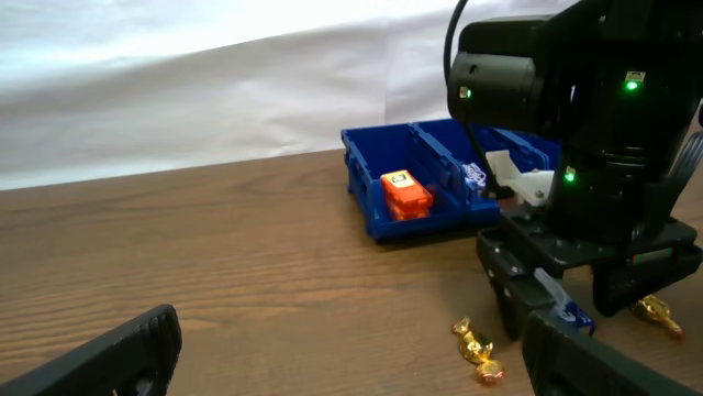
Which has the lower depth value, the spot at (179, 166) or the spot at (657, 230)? the spot at (657, 230)
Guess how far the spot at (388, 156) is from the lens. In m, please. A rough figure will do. ~0.50 metres
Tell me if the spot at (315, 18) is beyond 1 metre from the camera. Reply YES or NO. NO
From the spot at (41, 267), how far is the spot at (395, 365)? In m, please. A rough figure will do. ~0.40 metres
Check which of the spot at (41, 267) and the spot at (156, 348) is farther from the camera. the spot at (41, 267)
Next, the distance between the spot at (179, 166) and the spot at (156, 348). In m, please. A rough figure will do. ~0.56 metres
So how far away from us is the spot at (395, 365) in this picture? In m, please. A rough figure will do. ~0.27 metres
